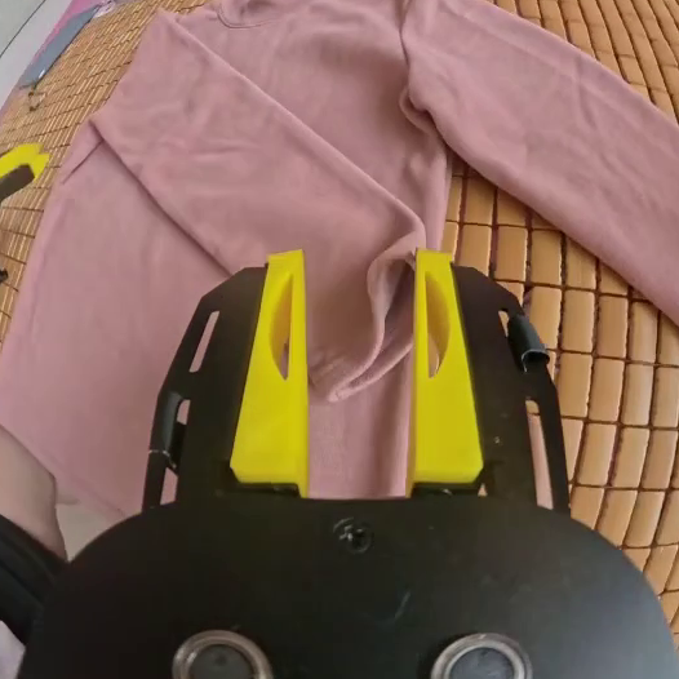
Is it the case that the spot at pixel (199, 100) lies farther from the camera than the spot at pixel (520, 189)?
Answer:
Yes
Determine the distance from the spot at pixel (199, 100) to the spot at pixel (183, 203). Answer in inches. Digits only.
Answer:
6.2
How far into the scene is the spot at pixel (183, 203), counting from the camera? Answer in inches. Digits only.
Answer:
13.9
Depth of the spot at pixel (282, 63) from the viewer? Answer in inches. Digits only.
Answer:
14.2
